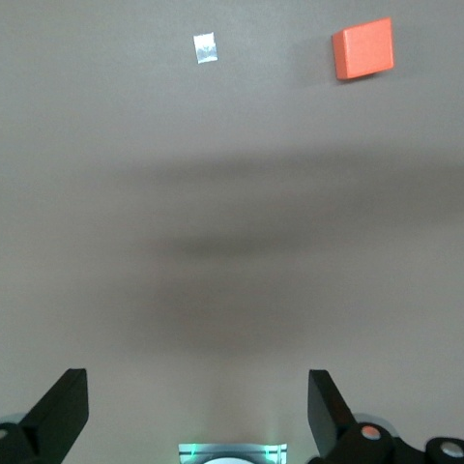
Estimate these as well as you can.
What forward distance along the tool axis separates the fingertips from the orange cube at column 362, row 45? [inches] 9.8 inches
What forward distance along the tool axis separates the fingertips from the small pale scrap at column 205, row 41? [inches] 11.8 inches
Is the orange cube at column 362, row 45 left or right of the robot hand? right
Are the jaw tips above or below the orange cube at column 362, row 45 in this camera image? below
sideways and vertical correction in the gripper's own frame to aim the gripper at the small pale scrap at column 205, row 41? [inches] 0.4 inches to the left / 10.5 inches up
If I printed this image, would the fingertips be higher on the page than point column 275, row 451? yes
